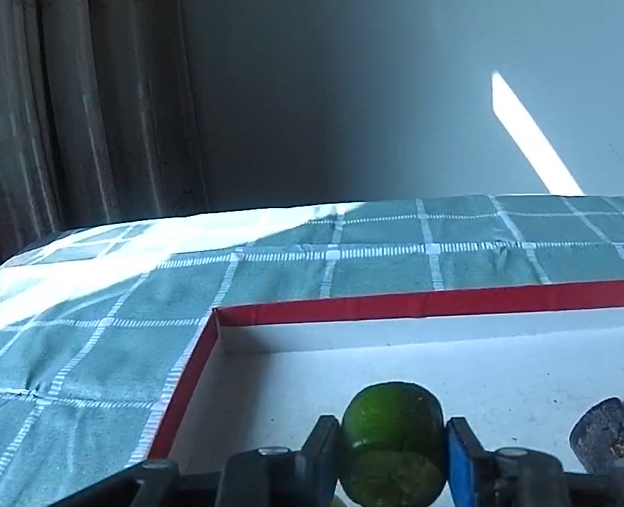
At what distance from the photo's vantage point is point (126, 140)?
114.8cm

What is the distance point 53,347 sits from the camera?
15.15 inches

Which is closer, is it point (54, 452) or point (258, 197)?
point (54, 452)

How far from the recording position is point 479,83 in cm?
104.0

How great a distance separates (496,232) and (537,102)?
63.9cm

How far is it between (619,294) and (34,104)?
939mm

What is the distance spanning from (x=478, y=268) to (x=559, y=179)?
0.739 metres

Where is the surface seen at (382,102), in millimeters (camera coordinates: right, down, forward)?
(146, -333, 1136)

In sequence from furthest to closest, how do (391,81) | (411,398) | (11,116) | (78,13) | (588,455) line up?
(391,81) > (78,13) > (11,116) > (588,455) > (411,398)

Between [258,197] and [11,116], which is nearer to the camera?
[11,116]

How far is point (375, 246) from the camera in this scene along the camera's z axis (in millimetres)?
500

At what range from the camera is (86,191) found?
0.975 meters

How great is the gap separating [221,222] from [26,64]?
53.0cm

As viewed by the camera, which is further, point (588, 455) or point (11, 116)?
point (11, 116)

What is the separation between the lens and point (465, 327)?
328mm

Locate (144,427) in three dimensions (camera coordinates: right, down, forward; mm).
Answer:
(-101, 98, 290)

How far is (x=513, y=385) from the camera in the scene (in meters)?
0.282

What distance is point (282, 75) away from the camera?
119.2 cm

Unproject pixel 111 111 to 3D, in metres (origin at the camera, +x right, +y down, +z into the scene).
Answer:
(-0.451, -0.317, 1.103)

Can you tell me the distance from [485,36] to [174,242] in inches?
30.95

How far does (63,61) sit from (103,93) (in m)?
0.195

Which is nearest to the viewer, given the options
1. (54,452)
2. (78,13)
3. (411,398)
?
(411,398)

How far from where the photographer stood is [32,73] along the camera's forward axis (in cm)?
83.8
